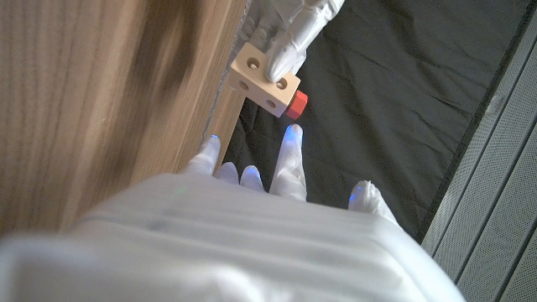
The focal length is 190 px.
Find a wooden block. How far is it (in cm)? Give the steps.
Position in the image: (269, 93)
Opposite edges: (234, 61), (291, 99)
Span in the image = √((291 − 234)² + (99 − 61)²) = 69 px
Physical span ≈ 6.2 cm
Depth = focal length × physical span / span in the image = 190 × 6.2 / 69 = 17.1 cm
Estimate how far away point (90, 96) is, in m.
0.16
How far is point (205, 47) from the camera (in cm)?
30.3
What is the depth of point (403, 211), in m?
0.72
